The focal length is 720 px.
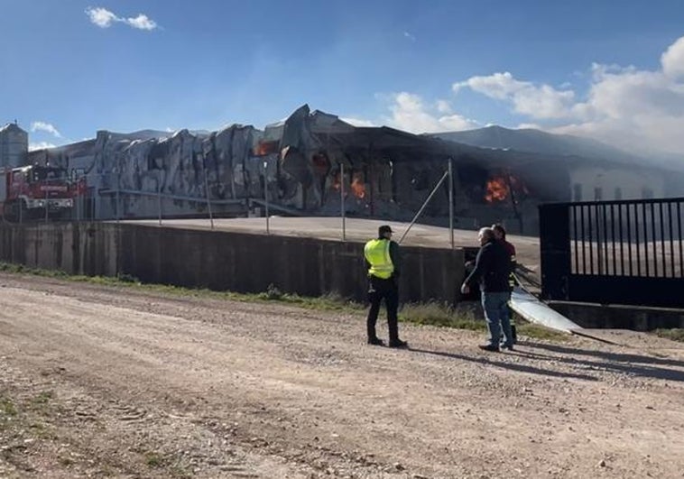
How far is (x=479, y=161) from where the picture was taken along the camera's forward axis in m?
41.0

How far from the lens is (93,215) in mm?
46906

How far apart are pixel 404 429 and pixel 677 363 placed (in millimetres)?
4999

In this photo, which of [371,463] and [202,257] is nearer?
[371,463]

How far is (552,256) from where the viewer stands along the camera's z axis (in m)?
13.8

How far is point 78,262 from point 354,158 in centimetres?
1794

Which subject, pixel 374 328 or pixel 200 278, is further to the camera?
pixel 200 278

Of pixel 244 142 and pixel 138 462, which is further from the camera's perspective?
pixel 244 142

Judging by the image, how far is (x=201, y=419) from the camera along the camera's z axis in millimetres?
6238

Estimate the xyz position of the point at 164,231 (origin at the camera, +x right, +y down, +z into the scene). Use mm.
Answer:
(-5846, -268, 23578)

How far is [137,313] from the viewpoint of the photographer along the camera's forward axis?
13.9 metres

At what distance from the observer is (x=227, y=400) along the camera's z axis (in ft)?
22.6

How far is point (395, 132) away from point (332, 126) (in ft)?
12.8

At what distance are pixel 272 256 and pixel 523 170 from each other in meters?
27.1

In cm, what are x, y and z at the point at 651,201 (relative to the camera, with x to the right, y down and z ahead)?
(542, -66, 1250)

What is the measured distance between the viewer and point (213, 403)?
6781 millimetres

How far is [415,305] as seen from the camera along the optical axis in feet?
48.9

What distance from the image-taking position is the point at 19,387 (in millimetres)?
7434

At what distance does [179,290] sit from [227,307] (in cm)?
546

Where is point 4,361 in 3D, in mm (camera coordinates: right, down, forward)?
(-4175, 1505, 8836)

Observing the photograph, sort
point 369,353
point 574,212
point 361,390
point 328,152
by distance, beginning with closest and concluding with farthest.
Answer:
point 361,390 < point 369,353 < point 574,212 < point 328,152

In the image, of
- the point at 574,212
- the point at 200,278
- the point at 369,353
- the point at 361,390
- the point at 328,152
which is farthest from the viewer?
the point at 328,152

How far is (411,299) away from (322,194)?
27.2m
